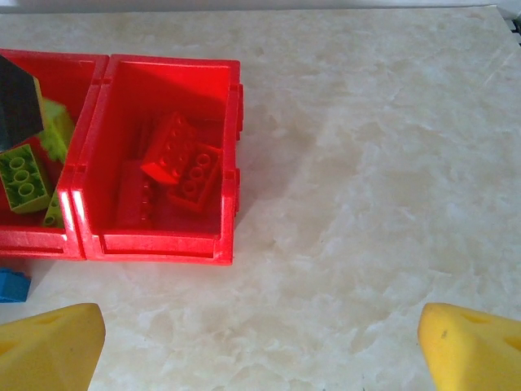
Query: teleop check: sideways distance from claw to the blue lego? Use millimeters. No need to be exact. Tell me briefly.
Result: From here, 202 mm to the left.
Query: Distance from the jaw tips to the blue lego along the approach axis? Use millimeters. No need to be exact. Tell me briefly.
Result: Around 134 mm to go.
